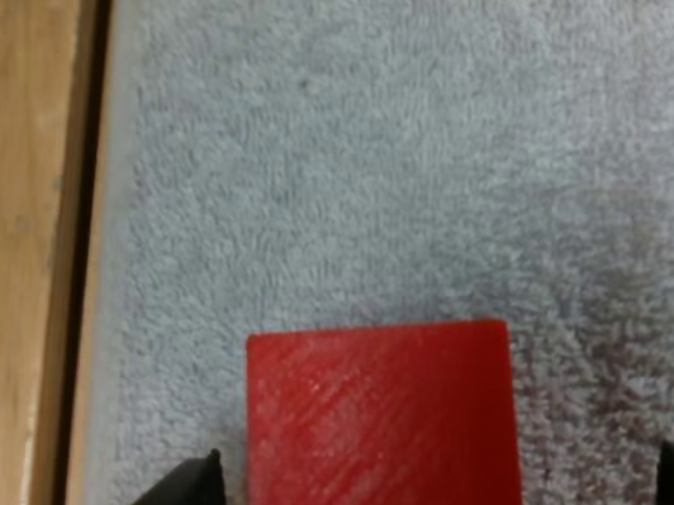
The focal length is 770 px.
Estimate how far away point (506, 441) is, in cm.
11.1
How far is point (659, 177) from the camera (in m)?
0.15
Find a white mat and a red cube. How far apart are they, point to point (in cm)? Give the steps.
White mat: at (493, 163), depth ≈ 15.8 cm
Red cube: at (379, 446), depth ≈ 11.2 cm
Offset across the image ≈ 5.3 cm
Depth offset = 15.8 - 11.2 = 4.6 cm
Total distance = sqrt(offset across the image^2 + depth offset^2) = sqrt(5.3^2 + 4.6^2) = 7.0 cm
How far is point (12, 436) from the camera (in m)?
0.15
